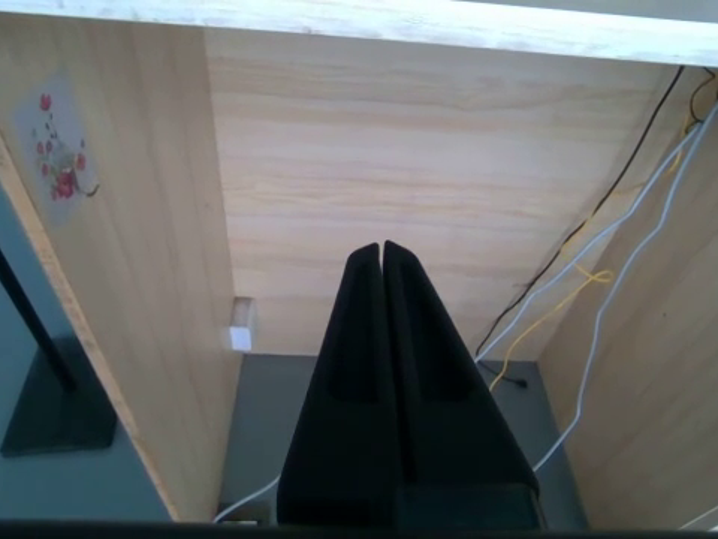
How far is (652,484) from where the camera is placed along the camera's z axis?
83.3cm

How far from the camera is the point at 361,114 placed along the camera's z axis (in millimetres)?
758

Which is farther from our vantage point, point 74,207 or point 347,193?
point 347,193

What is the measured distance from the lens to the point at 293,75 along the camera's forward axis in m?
0.707

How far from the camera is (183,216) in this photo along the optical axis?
0.621 m

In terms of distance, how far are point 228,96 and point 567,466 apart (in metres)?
0.978

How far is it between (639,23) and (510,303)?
89.1 centimetres

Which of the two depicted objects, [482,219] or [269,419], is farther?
[269,419]

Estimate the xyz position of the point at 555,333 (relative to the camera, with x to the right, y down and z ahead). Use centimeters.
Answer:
(43.8, 14.5, 113.5)

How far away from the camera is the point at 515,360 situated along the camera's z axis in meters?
1.203

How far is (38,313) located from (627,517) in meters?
1.192

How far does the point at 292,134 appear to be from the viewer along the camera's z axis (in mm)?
770

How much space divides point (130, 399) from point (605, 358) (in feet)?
2.789

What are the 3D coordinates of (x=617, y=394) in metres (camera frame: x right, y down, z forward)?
(0.470, 0.230, 0.926)

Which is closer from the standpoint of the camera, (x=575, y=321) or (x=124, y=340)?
(x=124, y=340)

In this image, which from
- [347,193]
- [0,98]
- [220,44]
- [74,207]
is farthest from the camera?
[347,193]

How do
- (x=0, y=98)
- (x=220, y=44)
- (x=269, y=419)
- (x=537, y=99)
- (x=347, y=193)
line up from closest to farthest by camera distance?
(x=0, y=98), (x=220, y=44), (x=537, y=99), (x=347, y=193), (x=269, y=419)

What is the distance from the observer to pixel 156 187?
516 mm

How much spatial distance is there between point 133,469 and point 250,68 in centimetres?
76.0

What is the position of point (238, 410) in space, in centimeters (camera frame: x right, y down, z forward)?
(-26.3, 30.5, 105.3)

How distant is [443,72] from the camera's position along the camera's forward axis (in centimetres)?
72.3

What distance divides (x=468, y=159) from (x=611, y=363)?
47.7 centimetres

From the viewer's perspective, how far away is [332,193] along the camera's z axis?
0.853m
